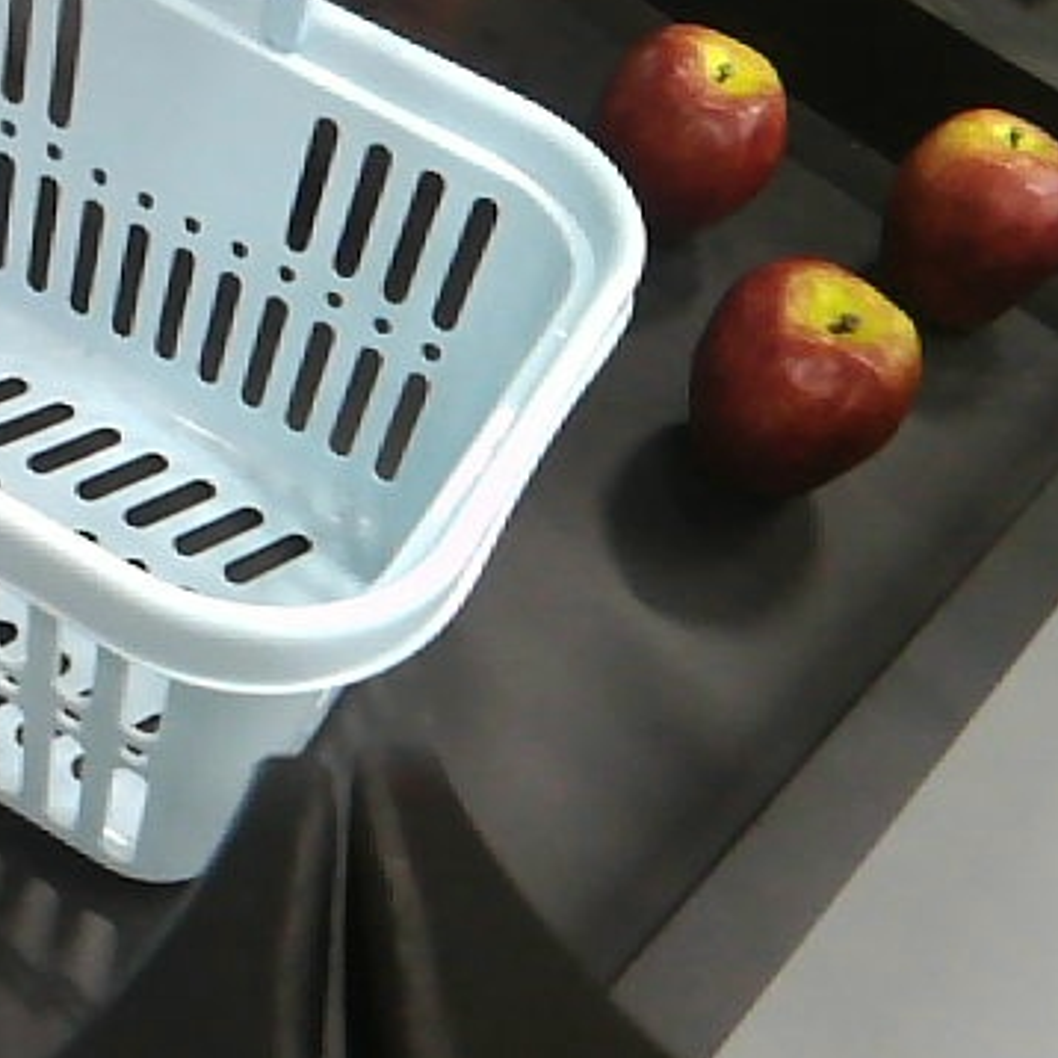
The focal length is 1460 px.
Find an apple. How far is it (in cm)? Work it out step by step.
Location: (808, 362)
Endpoints: (746, 491), (856, 272)
Span in the image = √((856 − 746)² + (491 − 272)²) = 245 px
Real span ≈ 8.1 cm
Distance = focal length × real span / span in the image = 1460 × 8.1 / 245 = 48.3 cm
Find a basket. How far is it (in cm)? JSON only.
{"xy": [33, 317], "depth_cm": 47.9}
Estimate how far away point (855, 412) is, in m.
0.474
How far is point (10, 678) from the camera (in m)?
0.324
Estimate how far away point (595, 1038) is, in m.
0.077
